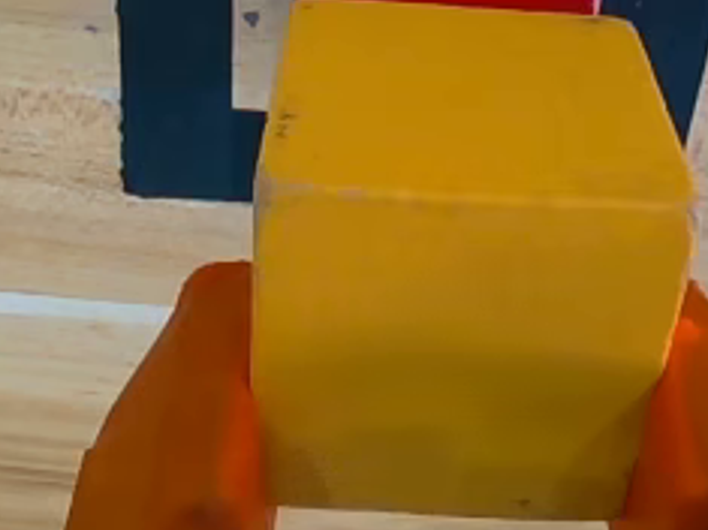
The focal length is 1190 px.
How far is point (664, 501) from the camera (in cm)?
11.2
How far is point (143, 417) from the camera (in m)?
0.12
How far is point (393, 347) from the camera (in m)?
0.12
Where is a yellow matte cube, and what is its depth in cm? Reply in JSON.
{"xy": [477, 191], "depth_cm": 11.0}
